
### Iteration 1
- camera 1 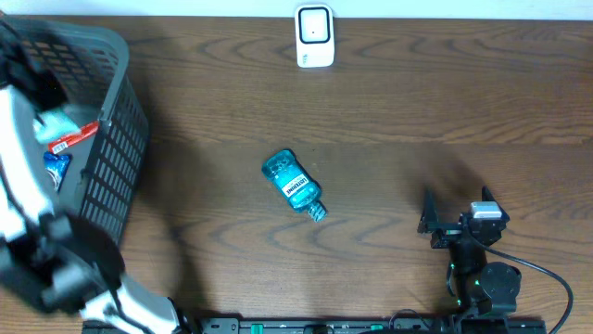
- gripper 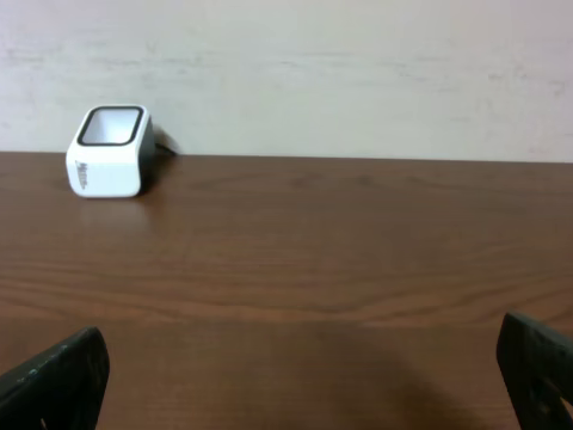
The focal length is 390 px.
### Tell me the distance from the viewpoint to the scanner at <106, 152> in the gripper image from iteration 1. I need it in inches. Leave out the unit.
18.3


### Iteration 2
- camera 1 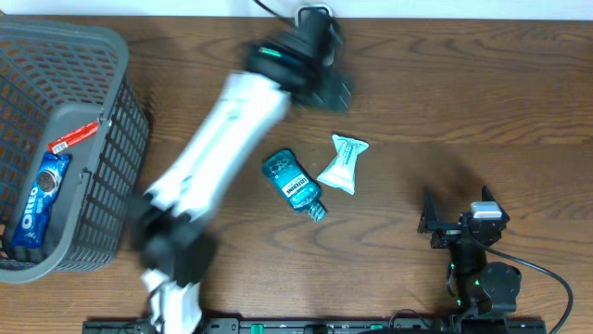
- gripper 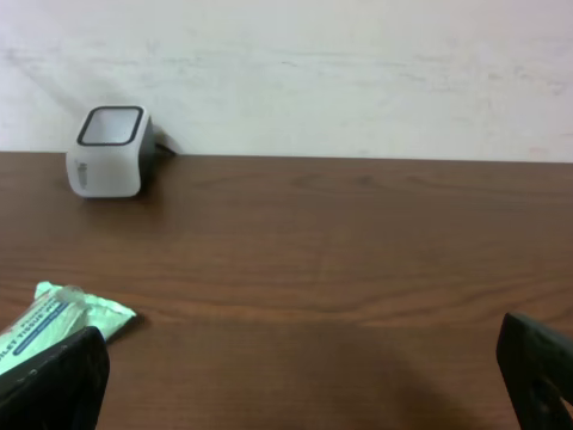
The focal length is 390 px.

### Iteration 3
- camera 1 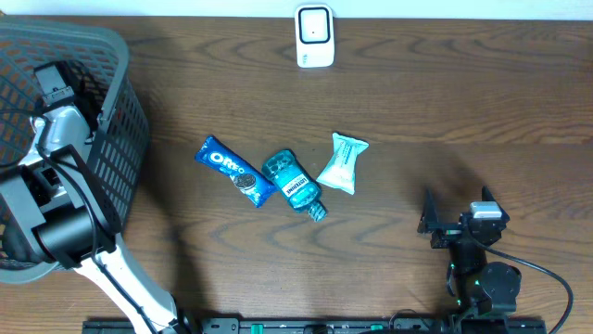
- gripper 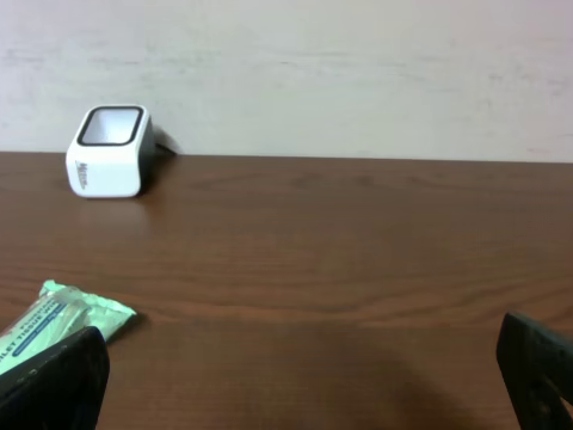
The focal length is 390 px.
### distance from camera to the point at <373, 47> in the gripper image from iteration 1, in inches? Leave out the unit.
20.7

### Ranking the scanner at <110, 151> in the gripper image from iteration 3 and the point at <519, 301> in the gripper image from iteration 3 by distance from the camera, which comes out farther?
scanner at <110, 151> in the gripper image from iteration 3

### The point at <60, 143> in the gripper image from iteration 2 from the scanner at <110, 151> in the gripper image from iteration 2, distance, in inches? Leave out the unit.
8.2

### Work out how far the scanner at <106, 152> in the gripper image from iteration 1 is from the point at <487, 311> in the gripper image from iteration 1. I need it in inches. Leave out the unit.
17.3

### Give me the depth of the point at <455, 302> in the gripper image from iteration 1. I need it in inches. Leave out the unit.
13.2

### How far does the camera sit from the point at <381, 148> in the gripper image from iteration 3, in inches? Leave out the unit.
23.5

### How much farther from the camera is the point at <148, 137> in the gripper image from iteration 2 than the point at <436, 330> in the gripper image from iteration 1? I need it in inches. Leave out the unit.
8.6

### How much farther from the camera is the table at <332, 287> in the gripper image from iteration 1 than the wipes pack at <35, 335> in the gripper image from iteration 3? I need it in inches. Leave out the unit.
3.7

